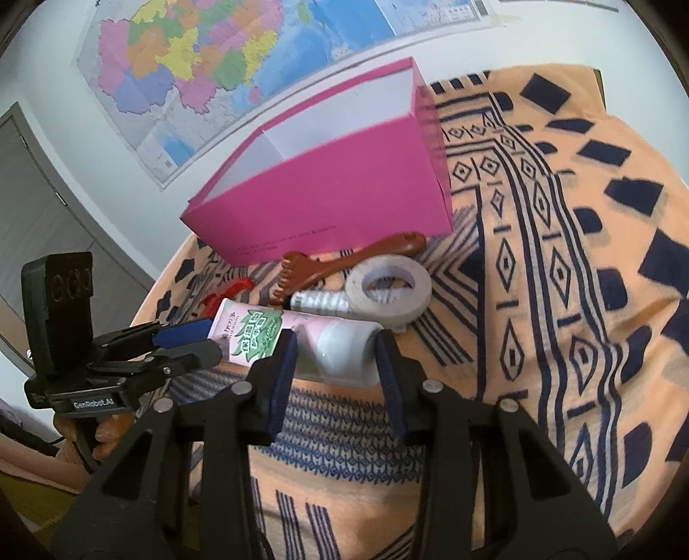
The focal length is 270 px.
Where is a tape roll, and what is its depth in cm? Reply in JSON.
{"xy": [395, 313], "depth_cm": 16.0}
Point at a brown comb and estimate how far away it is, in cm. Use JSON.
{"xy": [300, 273], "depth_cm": 24.8}
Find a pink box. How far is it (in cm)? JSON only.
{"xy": [350, 168], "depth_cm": 17.6}
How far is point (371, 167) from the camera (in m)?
0.171
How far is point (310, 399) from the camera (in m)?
0.167
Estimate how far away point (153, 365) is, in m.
0.127
